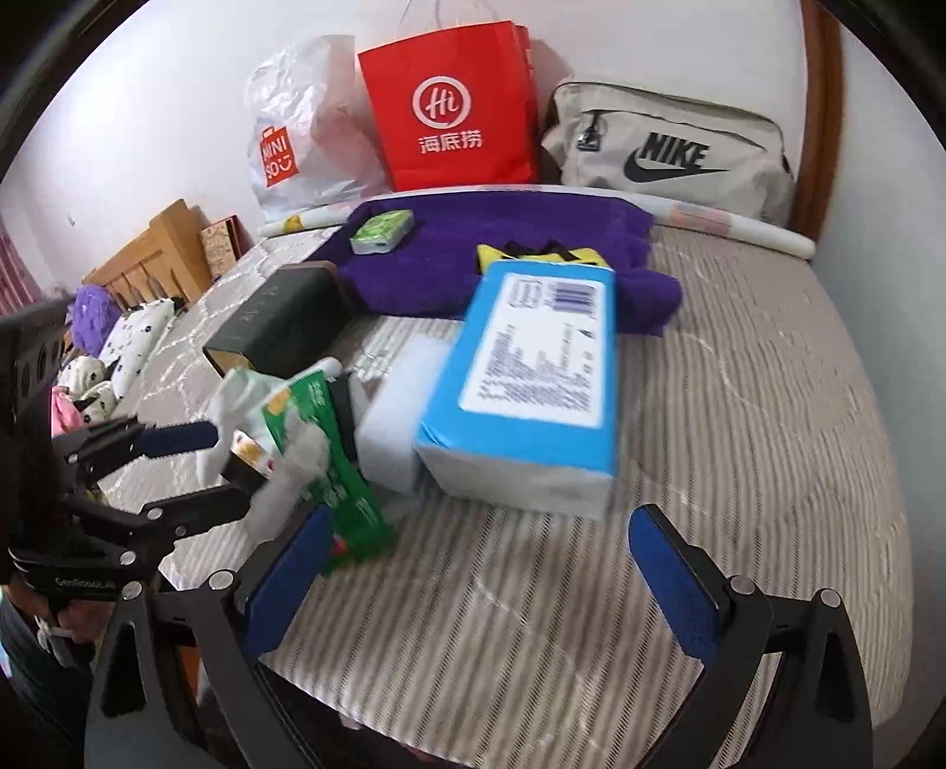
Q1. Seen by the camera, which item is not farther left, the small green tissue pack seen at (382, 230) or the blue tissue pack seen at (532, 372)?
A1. the blue tissue pack

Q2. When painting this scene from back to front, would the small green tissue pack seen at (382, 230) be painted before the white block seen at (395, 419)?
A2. yes

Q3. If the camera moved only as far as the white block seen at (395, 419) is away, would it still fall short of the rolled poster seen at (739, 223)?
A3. yes

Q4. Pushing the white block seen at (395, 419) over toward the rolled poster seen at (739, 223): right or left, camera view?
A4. right

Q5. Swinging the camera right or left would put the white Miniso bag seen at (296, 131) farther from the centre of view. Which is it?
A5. right

